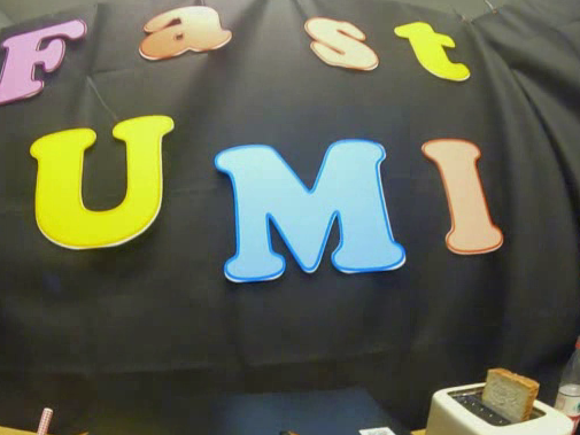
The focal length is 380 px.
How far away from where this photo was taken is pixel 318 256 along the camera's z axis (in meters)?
0.722

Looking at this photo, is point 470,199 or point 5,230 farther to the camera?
point 470,199

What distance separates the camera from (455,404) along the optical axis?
384mm

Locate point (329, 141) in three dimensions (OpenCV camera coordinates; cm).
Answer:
(8.9, -18.9, 80.4)

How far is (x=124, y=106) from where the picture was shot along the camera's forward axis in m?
0.774

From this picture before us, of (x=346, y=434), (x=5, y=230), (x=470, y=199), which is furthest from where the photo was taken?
(x=470, y=199)

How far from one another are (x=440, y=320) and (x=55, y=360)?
800mm

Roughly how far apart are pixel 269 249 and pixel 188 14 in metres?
0.800

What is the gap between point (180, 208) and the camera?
713 mm

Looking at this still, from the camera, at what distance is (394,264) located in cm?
74.1

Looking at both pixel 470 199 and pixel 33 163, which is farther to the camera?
pixel 470 199

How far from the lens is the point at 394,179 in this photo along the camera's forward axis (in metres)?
0.799

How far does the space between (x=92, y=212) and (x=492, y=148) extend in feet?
3.182

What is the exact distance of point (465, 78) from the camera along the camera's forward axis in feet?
3.091

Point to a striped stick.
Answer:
[41,429]

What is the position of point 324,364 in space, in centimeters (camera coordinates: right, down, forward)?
(7.6, 31.2, 66.4)

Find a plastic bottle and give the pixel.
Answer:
[575,385]

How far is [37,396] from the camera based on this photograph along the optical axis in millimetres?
551

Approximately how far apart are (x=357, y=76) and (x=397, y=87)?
0.344 ft
